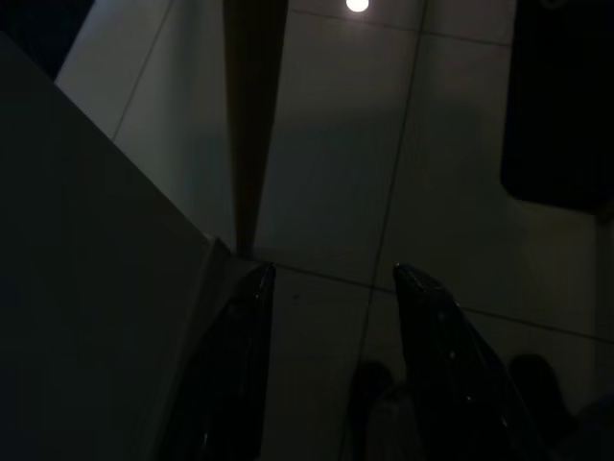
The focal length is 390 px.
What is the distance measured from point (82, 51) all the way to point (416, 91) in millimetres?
751

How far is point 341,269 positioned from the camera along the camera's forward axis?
26.83 inches

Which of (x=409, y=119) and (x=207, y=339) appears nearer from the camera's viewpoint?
(x=207, y=339)

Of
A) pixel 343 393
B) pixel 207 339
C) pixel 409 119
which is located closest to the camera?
pixel 207 339

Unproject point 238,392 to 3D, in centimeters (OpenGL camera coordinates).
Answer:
(-1.2, -2.8, -6.8)

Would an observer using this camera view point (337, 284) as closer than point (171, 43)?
Yes

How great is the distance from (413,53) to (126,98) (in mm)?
624

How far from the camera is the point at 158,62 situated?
84.2 cm

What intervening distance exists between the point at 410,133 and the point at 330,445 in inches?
22.60

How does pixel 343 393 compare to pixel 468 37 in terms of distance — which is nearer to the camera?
pixel 343 393

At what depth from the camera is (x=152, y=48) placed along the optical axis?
0.849 m

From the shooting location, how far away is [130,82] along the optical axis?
2.723ft

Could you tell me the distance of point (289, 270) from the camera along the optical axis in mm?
683

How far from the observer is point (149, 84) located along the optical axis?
32.63 inches

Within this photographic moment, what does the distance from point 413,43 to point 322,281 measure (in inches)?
21.60

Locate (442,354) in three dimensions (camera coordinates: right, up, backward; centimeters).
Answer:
(2.7, -2.4, -7.6)

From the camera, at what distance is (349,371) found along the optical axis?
0.631 metres

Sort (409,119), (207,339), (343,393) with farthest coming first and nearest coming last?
(409,119)
(343,393)
(207,339)

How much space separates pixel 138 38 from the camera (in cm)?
85.9

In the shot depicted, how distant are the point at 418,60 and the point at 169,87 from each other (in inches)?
21.14

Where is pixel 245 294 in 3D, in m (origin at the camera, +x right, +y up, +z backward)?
(-0.015, -0.014, -0.090)

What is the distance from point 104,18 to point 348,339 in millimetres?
901

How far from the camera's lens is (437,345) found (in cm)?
7.8
